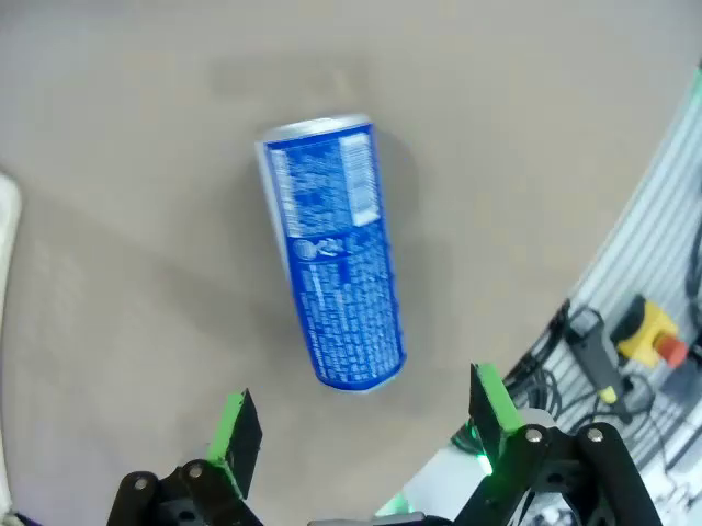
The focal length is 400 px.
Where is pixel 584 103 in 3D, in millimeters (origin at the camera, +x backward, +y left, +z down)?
(-209, -149, -106)

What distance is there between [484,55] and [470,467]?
0.463m

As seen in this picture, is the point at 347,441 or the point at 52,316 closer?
the point at 52,316

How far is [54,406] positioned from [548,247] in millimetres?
383

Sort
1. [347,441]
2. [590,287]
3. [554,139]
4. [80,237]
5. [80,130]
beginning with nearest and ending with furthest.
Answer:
[80,130] < [80,237] < [554,139] < [347,441] < [590,287]

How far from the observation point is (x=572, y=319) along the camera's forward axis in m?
0.442

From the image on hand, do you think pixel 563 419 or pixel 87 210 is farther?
pixel 563 419

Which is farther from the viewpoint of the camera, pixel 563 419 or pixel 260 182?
pixel 563 419

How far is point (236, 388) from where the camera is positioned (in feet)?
0.817

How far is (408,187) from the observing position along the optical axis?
0.215m

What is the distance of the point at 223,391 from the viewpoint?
24.9cm

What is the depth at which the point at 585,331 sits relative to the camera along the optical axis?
42.5 cm

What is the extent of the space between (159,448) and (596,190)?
37.1 centimetres

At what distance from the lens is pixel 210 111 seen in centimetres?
18.4

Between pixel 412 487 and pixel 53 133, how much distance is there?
0.557 metres

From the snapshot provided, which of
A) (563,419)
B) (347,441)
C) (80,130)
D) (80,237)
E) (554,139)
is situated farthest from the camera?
(563,419)

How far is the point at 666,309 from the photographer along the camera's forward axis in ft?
1.563

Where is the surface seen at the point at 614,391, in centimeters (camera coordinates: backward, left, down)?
(-45.7, -37.1, 17.3)

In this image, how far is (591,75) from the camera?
202mm

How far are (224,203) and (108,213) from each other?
7.0cm

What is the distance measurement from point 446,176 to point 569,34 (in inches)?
5.00

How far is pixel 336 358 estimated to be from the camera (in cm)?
19.3

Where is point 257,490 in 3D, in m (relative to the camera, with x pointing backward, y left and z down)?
(-0.293, 0.079, 0.186)
